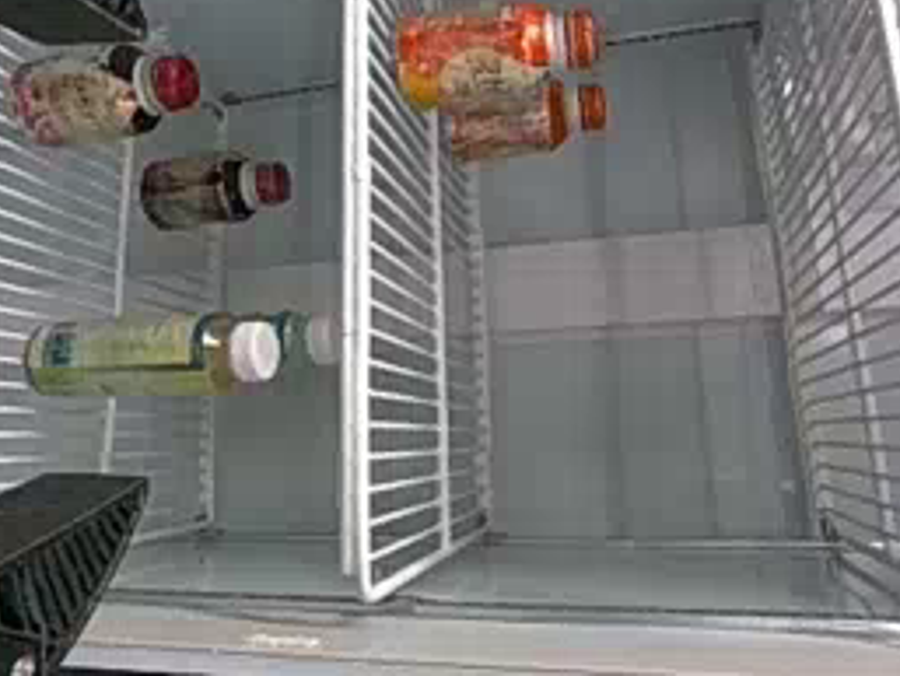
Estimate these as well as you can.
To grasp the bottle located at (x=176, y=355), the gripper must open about 5.1cm.
